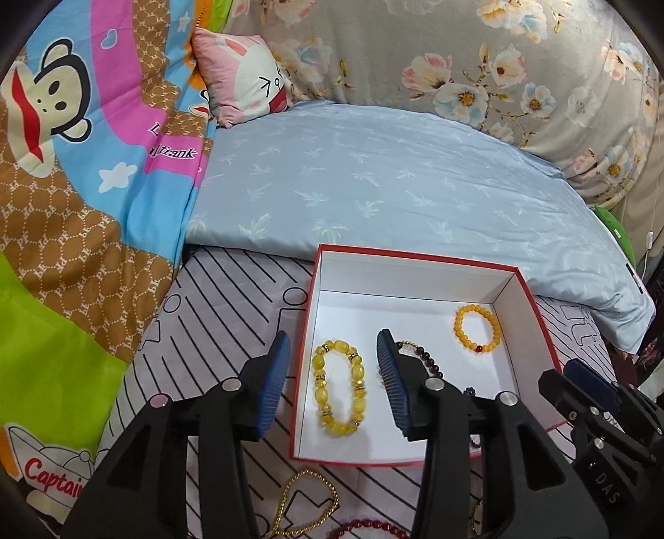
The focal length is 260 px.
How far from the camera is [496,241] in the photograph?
32.0 cm

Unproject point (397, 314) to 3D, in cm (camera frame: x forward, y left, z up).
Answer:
(26.4, -7.0, -4.8)

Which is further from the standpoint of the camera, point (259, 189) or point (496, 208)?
point (496, 208)

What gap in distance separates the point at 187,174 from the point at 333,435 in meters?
0.388

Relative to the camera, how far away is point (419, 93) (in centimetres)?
75.5

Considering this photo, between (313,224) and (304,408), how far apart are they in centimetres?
20.5

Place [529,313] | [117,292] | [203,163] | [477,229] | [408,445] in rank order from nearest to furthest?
1. [408,445]
2. [529,313]
3. [117,292]
4. [477,229]
5. [203,163]

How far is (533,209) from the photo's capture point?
44.0 centimetres

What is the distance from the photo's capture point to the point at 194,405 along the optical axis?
0.220ft

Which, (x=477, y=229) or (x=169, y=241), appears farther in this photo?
(x=477, y=229)

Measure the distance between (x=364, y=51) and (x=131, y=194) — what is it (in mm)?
862

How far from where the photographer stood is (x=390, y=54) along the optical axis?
645 millimetres

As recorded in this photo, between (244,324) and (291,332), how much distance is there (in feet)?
0.160

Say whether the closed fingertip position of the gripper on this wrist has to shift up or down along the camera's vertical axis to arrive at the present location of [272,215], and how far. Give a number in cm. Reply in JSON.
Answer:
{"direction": "up", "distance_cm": 10.2}

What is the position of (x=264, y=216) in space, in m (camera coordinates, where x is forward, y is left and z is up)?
(0.306, 0.084, 0.066)

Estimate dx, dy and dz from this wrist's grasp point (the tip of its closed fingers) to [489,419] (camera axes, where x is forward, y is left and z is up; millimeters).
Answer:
(-71, -50, -13)

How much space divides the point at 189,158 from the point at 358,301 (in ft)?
1.155

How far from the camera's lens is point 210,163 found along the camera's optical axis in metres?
0.416

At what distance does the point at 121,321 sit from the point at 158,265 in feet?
0.296

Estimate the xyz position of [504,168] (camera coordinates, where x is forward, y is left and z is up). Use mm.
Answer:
(623, -539, 318)

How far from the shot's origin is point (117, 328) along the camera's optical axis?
22.7 centimetres

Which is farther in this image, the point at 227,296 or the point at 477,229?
the point at 477,229

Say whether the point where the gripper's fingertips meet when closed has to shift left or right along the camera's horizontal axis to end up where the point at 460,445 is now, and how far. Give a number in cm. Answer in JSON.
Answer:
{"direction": "right", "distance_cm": 3.3}

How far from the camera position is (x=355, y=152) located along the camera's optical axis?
489 mm

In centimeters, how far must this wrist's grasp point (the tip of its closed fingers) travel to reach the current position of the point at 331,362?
10.1

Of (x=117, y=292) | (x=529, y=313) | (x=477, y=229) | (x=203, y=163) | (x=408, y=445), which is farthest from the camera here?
(x=203, y=163)

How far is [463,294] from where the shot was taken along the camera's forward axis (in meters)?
0.269
